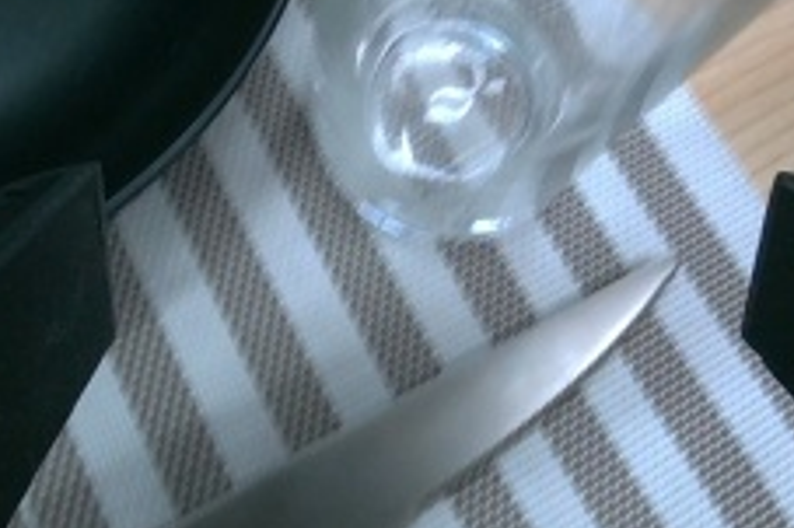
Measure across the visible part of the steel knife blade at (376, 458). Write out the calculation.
Physical size ~ 2.0 cm
Edge pixels: (357, 424), (412, 521)
Size in pixels = sqrt((412 - 357)**2 + (521 - 424)**2) = 112 px
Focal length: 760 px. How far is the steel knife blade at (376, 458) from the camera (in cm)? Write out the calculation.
Distance from the camera = focal length * physical size / size in pixels = 760 * 2.0 / 112 = 13.6 cm
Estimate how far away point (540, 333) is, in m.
0.150
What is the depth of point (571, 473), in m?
0.146
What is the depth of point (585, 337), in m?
0.150
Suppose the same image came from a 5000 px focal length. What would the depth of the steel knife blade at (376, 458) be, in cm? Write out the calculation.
Distance from the camera = focal length * physical size / size in pixels = 5000 * 2.0 / 112 = 89.3 cm
